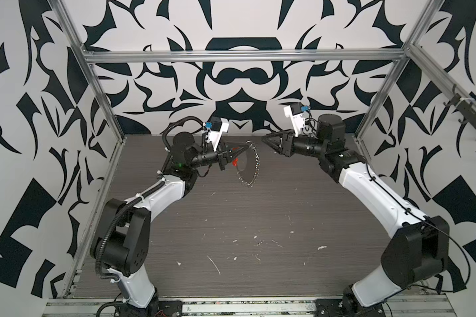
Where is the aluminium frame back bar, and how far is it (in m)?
(392, 56), 0.978 m
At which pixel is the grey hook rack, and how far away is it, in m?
(471, 114), 0.663 m
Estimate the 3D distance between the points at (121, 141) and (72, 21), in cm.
54.5
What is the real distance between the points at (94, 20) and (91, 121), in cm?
38.0
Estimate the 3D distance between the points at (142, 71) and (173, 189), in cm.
62.5
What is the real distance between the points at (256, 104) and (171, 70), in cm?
39.9
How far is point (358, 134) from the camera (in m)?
1.27
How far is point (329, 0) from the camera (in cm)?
83.4
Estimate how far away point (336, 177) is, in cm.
61.5
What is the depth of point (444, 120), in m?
0.80
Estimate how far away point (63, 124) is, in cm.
87.6
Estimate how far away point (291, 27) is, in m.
0.90
